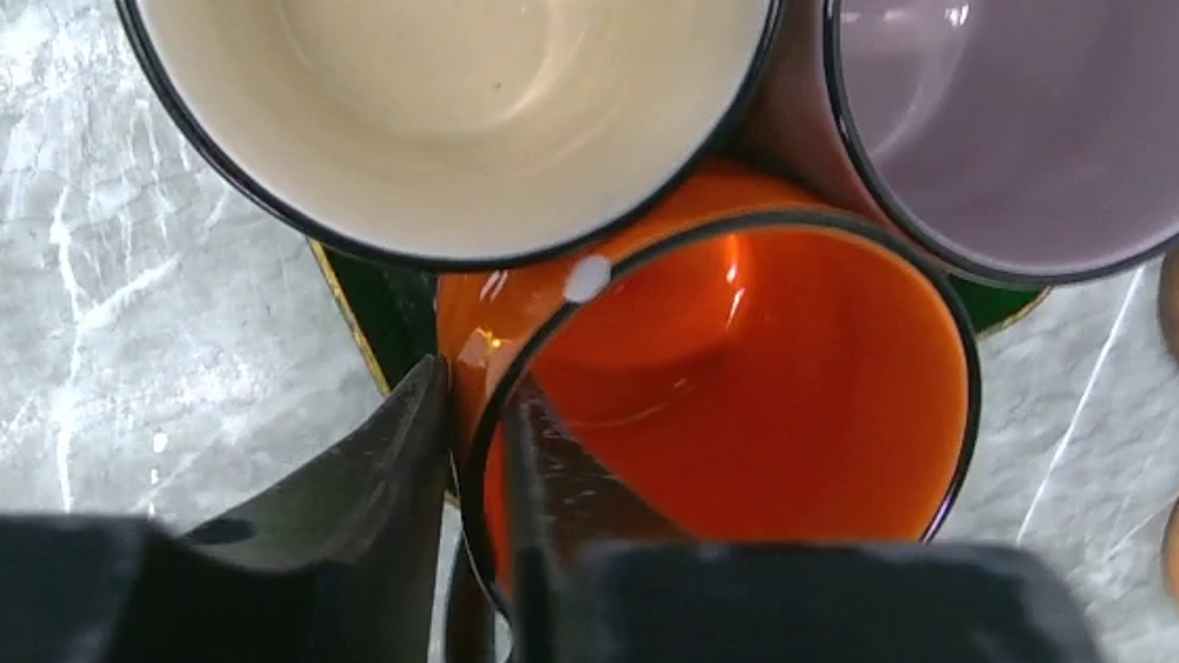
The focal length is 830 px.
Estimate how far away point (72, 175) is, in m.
0.19
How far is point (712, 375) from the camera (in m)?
0.20
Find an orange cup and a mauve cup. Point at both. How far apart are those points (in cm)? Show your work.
Orange cup: pixel (752, 352), depth ≈ 19.3 cm
Mauve cup: pixel (977, 76), depth ≈ 19.5 cm
Offset in the image plane ≈ 8.6 cm
Depth offset = 19.5 - 19.3 = 0.2 cm
Straight-line distance = √(offset in the image plane² + depth offset²) = √(8.6² + 0.2²) = 8.6 cm
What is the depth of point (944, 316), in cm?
13.3
